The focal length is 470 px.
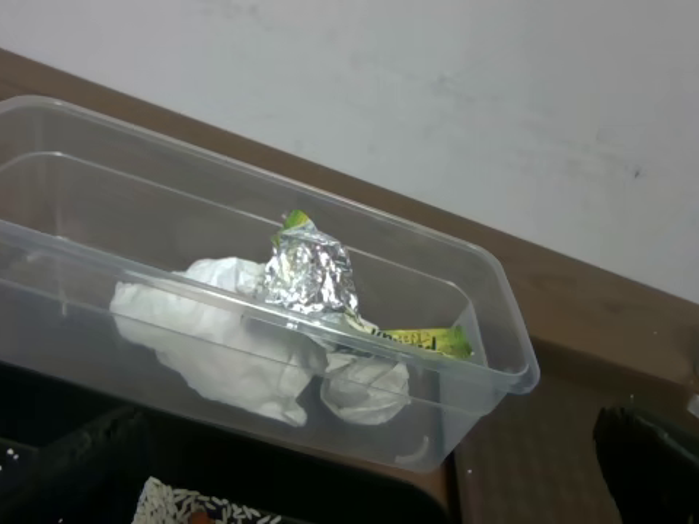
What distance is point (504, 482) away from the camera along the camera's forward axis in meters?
0.293

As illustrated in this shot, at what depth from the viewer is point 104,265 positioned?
199mm

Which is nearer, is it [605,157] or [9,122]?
[9,122]

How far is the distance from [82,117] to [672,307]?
70.0 cm

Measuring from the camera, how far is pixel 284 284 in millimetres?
295

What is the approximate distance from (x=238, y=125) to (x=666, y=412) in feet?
1.794

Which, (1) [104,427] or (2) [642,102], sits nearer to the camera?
(1) [104,427]

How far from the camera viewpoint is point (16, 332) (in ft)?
0.765

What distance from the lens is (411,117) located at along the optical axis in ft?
1.840

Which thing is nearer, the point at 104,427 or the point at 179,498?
the point at 104,427

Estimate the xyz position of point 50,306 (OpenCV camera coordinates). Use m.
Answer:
(-0.135, 0.020, 0.218)

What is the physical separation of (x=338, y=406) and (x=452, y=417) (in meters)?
0.059

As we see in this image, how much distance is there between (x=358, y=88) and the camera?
0.549m

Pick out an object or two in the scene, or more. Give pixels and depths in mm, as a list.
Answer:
- plain white wall (484, 88): 537 mm

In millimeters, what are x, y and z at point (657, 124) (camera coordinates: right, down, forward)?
(368, -164, 544)

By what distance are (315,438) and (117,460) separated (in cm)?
19.2

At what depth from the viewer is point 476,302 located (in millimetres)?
323

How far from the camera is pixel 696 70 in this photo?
1.678 ft
